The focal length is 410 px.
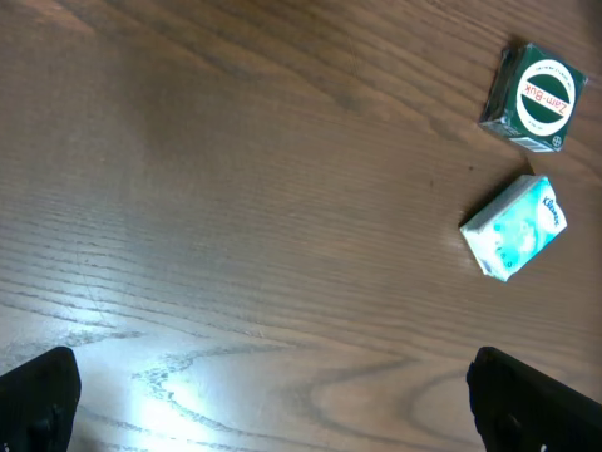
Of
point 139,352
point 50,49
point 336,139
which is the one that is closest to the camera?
point 50,49

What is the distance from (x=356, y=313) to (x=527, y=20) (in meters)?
0.273

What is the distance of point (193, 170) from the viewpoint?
26.7 centimetres

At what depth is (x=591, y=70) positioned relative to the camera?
0.371m

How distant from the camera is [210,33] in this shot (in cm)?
25.9

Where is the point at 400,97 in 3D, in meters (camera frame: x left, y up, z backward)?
(-0.074, 0.096, -0.312)

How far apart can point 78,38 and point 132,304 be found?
0.170 metres

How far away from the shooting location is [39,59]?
228 mm

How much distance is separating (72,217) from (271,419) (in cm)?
20.8

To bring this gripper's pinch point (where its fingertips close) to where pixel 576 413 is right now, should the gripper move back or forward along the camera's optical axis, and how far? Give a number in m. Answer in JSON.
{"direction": "back", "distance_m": 0.027}

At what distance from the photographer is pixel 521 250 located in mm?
333

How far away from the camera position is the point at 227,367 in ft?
0.966

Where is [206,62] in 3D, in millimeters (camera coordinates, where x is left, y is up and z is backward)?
(62, 106, -261)

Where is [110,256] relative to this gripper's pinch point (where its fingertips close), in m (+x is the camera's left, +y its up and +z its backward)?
(0.116, 0.014, -0.162)

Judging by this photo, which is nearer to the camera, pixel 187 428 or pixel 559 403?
pixel 559 403

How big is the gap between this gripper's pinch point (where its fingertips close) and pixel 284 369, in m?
0.228

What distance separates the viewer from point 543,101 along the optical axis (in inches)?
12.70

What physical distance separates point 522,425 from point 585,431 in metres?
0.013

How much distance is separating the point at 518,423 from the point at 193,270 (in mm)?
230

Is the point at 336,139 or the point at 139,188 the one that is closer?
the point at 139,188

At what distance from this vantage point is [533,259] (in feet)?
1.244

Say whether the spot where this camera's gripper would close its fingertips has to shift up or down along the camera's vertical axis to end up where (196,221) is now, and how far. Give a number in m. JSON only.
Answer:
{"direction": "up", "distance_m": 0.037}

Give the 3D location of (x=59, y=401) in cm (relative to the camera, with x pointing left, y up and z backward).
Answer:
(5.4, -3.9, -8.6)

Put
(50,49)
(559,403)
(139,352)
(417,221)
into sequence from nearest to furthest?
(559,403), (50,49), (139,352), (417,221)

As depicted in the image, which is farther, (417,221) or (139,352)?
(417,221)

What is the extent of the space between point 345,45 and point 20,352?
0.300 meters

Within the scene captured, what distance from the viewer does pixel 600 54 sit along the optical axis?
1.219 ft
